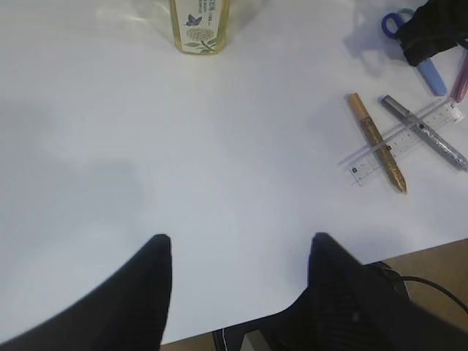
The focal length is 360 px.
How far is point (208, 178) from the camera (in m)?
0.398
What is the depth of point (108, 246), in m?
0.374
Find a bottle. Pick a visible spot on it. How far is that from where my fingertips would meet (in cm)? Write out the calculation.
Where the fingertips would meet: at (241, 258), depth ≈ 12.0 cm
Bottle: at (199, 25), depth ≈ 36.1 cm
Ahead = object depth - fingertip depth = 36.1 - 12.0 = 24.1 cm
Right of the fingertips ≈ -3.7 cm
Down from the fingertips ≈ -16.9 cm
Distance = sqrt(ahead^2 + right^2 + down^2) = sqrt(24.1^2 + (-3.7)^2 + (-16.9)^2) = 29.7 cm
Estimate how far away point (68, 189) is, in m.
0.380
